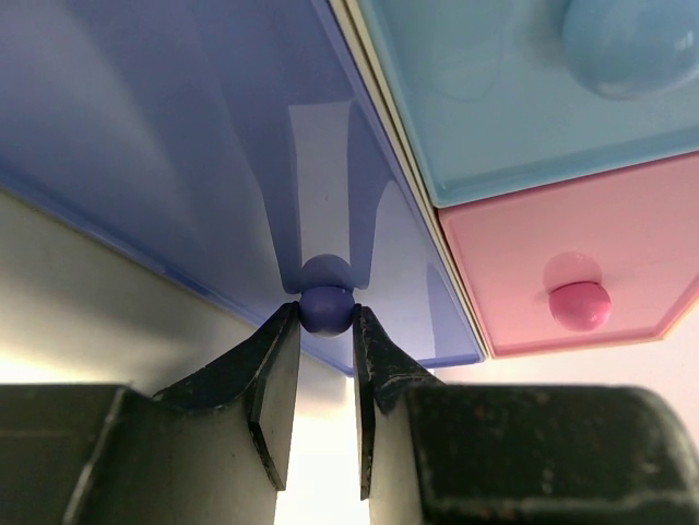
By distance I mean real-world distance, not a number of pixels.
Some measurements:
range point (287, 150) to point (411, 259): 56 mm
depth of point (176, 185): 88 mm
point (115, 149) depth (from camera): 79 mm
